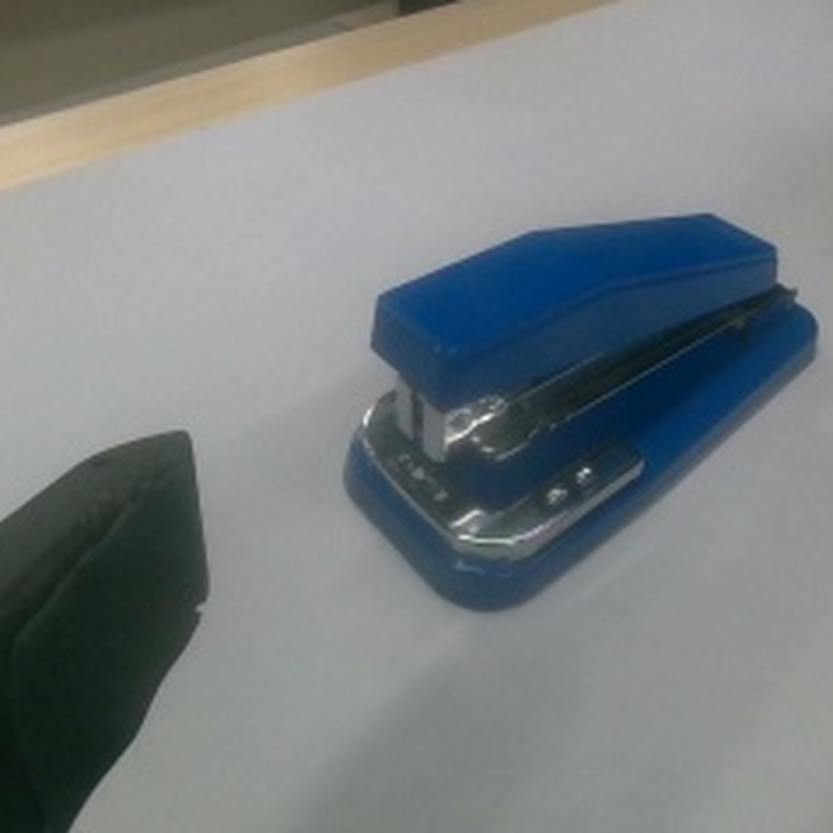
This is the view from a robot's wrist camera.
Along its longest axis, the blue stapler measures 11.3 cm.
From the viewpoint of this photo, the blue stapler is 15.5 cm away.
